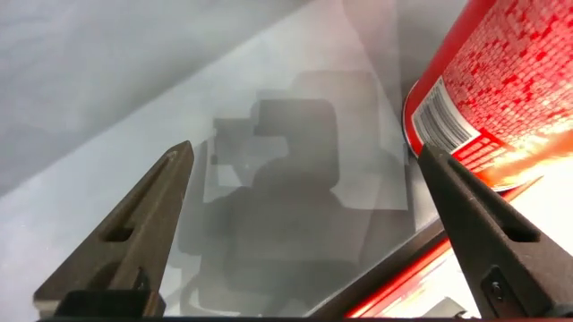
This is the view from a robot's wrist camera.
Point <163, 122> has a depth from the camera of 16 centimetres.
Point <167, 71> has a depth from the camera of 17 centimetres.
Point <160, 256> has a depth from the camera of 10 centimetres.
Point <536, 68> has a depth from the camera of 7 centimetres.
